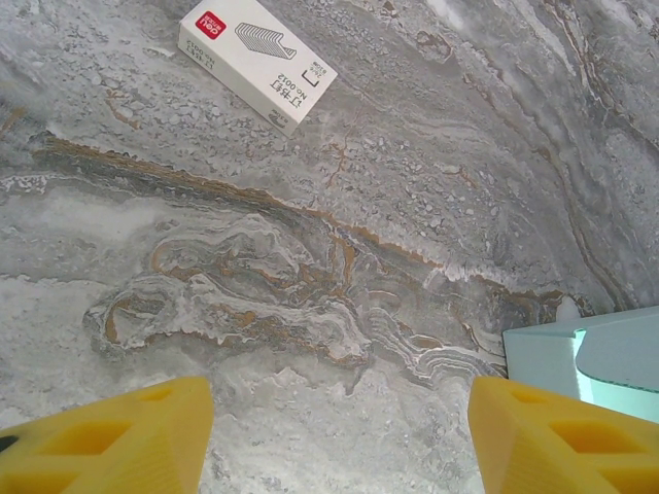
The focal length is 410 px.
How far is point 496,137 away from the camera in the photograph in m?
0.216

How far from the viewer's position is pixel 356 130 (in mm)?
183

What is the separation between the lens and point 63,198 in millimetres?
135

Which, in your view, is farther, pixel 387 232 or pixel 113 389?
pixel 387 232

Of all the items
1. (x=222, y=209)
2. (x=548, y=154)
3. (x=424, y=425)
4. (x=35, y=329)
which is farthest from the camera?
(x=548, y=154)

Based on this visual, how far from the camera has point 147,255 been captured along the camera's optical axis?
143 millimetres

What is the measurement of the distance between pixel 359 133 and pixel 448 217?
2.32 inches

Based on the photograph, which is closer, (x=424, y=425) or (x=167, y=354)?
(x=167, y=354)

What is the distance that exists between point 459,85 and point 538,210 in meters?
0.080

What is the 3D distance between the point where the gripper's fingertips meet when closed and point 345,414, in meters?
0.077

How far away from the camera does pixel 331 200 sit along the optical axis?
0.173 metres

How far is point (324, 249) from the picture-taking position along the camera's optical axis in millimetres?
169

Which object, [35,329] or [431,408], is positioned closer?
[35,329]

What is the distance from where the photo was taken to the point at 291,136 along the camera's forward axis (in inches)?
6.71

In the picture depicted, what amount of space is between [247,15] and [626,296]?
254mm

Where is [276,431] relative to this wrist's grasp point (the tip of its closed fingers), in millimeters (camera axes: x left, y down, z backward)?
(23, 34, -58)

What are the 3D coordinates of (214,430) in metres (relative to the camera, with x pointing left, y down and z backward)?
(0.043, 0.065, -0.143)

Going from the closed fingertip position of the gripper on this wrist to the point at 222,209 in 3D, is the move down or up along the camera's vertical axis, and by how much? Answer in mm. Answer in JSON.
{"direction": "up", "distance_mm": 50}

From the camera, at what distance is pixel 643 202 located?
0.259 meters

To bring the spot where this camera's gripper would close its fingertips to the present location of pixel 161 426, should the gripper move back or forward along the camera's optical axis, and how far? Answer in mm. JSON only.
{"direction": "back", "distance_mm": 24}

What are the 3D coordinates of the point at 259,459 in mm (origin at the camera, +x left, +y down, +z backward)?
(27, 78, -147)

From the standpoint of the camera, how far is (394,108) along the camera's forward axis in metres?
0.193

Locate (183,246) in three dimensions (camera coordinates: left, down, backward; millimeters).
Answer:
(55, 0, -148)

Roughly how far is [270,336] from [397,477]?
0.081 m

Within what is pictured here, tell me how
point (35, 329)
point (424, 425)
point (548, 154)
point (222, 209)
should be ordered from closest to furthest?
point (35, 329) → point (222, 209) → point (424, 425) → point (548, 154)

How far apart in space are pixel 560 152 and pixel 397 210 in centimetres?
12.0

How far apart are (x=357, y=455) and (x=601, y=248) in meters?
0.186
